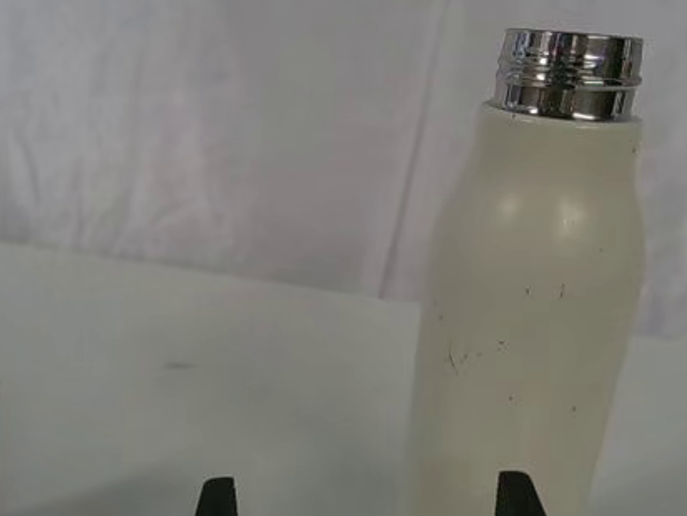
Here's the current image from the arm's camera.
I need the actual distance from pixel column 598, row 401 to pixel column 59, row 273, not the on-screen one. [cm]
49.9 cm
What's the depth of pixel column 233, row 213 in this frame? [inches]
25.4 in
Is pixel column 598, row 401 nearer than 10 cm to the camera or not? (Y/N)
N
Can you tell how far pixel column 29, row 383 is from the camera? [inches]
16.2 in
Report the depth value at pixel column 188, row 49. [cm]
60.3 cm
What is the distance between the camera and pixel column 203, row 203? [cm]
65.0 cm
